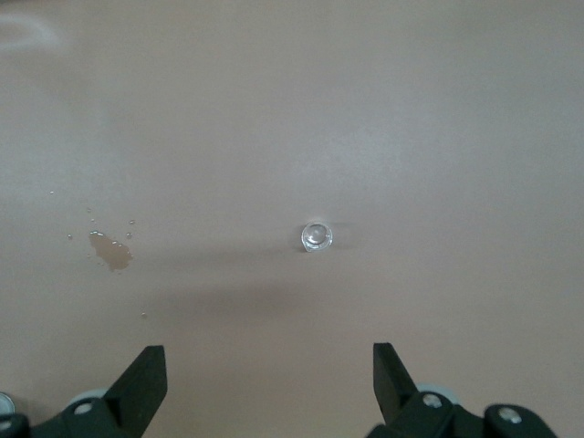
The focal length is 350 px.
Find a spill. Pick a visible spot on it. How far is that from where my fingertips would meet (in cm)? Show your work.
Where the fingertips would meet: at (270, 348), depth ~ 16.4 cm
Spill: at (116, 255), depth ~ 66.0 cm
Ahead = object depth - fingertip depth = 66.0 - 16.4 = 49.6 cm
Right of the fingertips ~ -32.3 cm
Down from the fingertips ~ 0.6 cm
Distance = sqrt(ahead**2 + right**2 + down**2) = sqrt(49.6**2 + (-32.3)**2 + 0.6**2) = 59.2 cm
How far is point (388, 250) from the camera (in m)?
0.641
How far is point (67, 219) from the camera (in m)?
0.657
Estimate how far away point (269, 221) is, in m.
0.644
